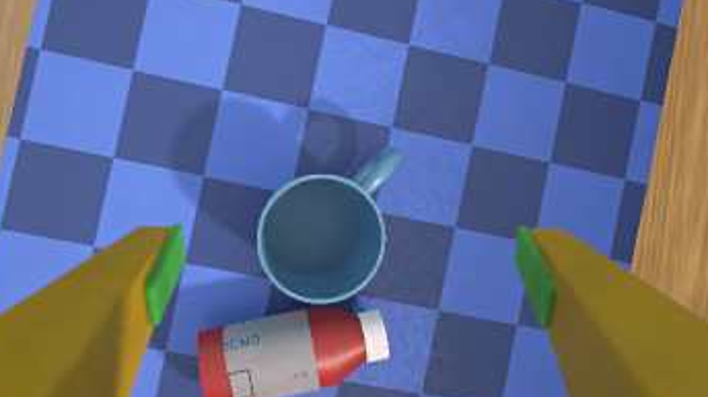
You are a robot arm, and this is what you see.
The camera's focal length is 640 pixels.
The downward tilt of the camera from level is 81 degrees.
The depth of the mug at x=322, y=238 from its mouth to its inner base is 2.4 inches.
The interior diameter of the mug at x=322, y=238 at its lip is 2.6 inches.
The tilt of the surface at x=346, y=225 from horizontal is 0 degrees.
